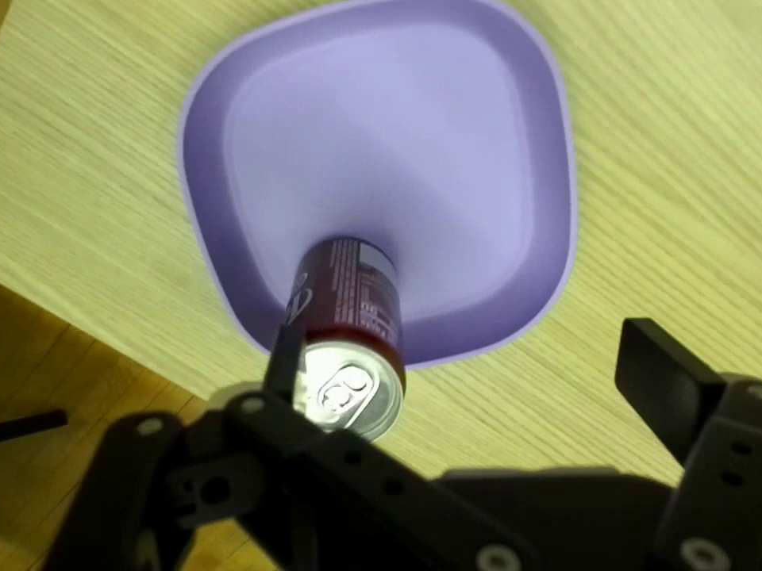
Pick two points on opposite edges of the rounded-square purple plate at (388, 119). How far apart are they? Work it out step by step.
Real size: about 18.6 cm
Edges: (182, 184), (575, 184)
Apparent size = 575 - 182 = 393 px
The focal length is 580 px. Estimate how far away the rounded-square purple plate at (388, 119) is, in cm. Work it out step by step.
Distance = focal length * real size / apparent size = 580 * 18.6 / 393 = 27.5 cm
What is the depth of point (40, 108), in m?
0.294
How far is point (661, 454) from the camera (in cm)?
37.7
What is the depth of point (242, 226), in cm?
31.4
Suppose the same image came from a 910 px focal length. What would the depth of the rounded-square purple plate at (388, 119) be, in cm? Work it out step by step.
Distance = focal length * real size / apparent size = 910 * 18.6 / 393 = 43.1 cm
